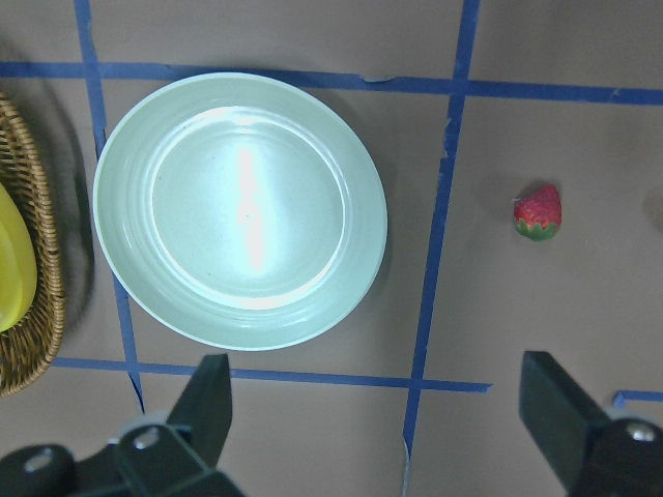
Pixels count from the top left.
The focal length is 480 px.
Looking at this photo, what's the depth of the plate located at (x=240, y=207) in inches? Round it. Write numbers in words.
Thirteen inches.

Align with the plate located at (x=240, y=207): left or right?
Left.

